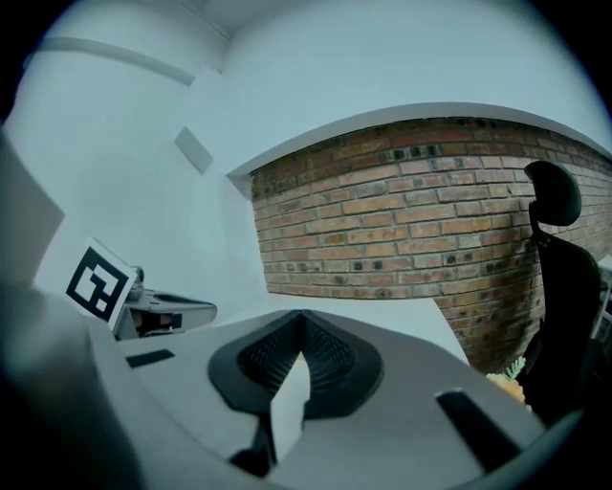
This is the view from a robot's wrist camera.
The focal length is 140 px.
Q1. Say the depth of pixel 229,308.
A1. Somewhere near 65 cm.

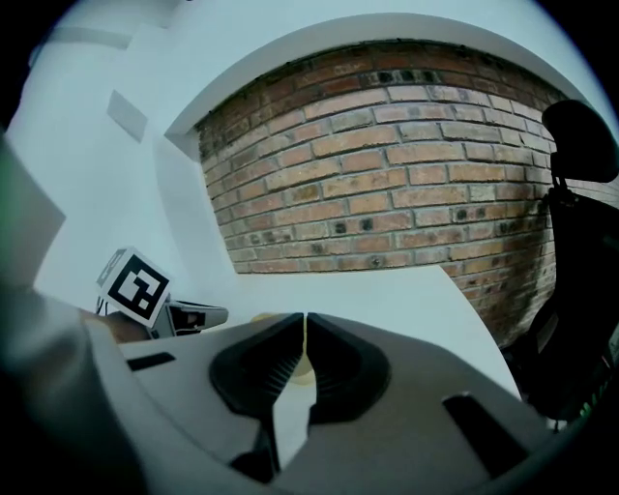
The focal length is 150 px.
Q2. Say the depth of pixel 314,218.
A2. Somewhere near 44 cm.

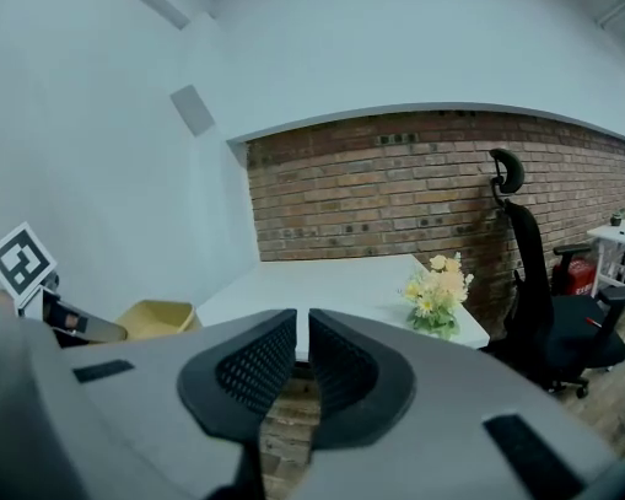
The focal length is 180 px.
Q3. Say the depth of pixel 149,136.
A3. Somewhere near 49 cm.

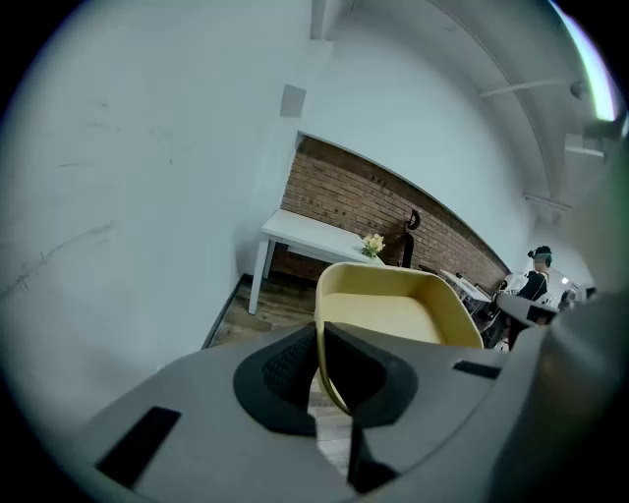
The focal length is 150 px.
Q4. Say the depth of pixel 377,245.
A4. Somewhere near 92 cm.

